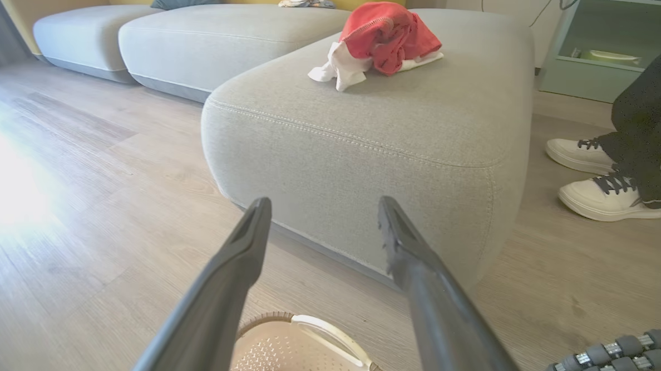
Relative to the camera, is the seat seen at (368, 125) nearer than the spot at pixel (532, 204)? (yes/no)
Yes.

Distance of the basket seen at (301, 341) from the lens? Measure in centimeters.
Roughly 38.9 centimeters.

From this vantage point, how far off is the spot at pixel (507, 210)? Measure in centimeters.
Its depth is about 34.9 centimeters.

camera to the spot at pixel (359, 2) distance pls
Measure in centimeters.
Looks like 114.3 centimeters.

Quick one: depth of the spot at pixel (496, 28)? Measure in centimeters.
Estimated at 73.6 centimeters.

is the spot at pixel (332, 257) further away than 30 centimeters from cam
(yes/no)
Yes.

